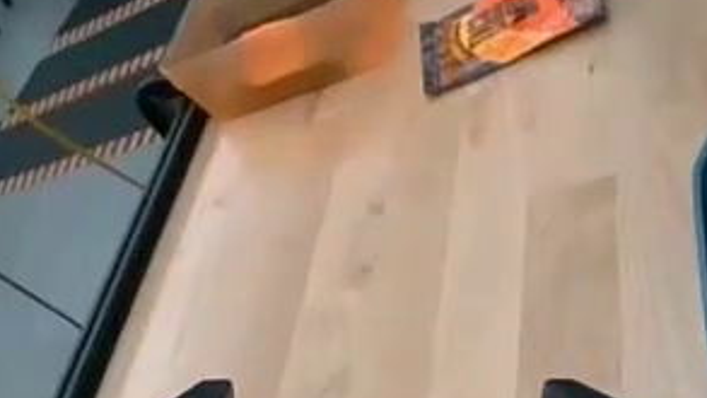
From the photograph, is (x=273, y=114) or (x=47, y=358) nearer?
(x=273, y=114)

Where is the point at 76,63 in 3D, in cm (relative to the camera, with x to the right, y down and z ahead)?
(-127.5, -61.2, 359.9)

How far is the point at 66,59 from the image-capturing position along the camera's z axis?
370.9cm

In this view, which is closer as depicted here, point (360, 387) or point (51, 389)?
point (360, 387)

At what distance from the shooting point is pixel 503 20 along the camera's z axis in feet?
1.850

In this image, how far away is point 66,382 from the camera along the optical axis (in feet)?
1.703

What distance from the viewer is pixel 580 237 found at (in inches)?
16.18

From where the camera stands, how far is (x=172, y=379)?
491 mm

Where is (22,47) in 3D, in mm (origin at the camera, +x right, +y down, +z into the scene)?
(-1773, -806, 4194)

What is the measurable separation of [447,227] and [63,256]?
223.9 cm

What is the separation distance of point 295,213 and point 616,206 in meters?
0.221

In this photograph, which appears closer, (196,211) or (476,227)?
(476,227)

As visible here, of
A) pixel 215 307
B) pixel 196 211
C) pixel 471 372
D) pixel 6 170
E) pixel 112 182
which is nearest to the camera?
pixel 471 372

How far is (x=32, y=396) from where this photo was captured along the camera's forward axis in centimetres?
202.8

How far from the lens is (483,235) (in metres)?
0.446

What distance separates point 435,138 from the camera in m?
0.526

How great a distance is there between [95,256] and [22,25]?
103.51 inches

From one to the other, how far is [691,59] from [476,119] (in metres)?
0.128

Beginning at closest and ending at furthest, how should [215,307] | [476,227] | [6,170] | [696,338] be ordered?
[696,338], [476,227], [215,307], [6,170]

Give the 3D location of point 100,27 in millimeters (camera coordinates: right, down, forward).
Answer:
(-1204, -801, 3744)

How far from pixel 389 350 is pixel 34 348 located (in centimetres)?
203.5

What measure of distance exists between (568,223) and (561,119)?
0.083m

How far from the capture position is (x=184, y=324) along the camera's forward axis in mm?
525
